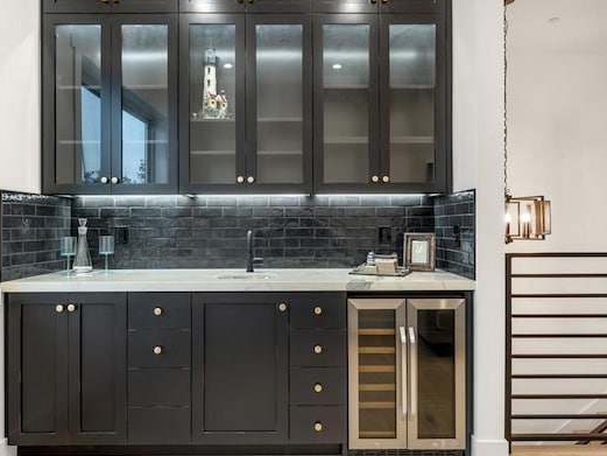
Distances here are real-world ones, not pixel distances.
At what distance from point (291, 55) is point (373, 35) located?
1.57 feet

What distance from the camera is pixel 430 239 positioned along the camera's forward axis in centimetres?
295

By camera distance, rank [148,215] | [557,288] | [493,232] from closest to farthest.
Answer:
[493,232], [148,215], [557,288]

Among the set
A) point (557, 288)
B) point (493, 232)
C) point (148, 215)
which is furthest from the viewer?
point (557, 288)

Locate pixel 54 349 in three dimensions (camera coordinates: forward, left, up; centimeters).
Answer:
(246, 126, -61)

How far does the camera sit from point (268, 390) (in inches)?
97.4

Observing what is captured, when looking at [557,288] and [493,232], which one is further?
[557,288]

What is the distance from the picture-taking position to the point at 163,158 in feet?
9.13

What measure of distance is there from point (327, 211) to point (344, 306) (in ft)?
2.78

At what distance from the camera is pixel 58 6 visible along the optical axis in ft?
8.97

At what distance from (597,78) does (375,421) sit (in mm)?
3532

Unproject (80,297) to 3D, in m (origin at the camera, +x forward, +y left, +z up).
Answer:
(2.46, 1.13, -0.35)

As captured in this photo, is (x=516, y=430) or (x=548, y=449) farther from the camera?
(x=516, y=430)

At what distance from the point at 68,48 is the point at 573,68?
12.8ft

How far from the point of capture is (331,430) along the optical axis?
2474 millimetres

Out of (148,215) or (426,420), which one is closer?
(426,420)

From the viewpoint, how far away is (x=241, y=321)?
8.12 feet

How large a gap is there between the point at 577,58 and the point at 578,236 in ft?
4.95

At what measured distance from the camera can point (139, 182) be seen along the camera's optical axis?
2792mm

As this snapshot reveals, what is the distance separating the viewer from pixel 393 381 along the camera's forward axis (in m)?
2.47

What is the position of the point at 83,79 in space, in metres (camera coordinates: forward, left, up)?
(2.76, 1.27, 0.85)

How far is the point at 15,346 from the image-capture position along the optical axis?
8.03ft

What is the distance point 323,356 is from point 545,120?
9.84 feet
